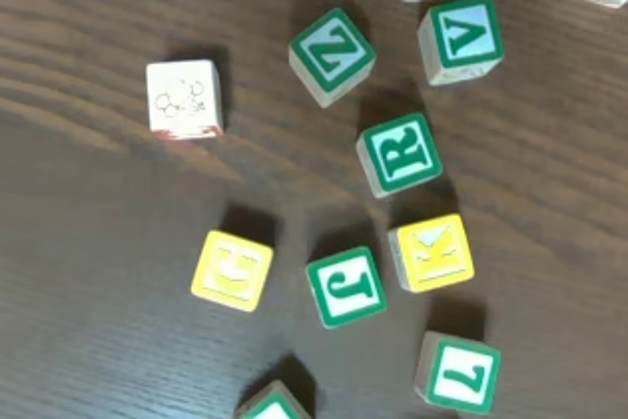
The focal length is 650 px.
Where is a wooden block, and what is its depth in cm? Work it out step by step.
Location: (333, 52)
Edges: (301, 80), (361, 35)
Apparent size = √((361 - 301)² + (80 - 35)²) = 75 px
Real size ≈ 3.4 cm
Distance from the camera = focal length × real size / apparent size = 650 × 3.4 / 75 = 29.5 cm
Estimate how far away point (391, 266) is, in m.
0.321
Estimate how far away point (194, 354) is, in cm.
31.7
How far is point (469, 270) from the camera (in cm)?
29.3
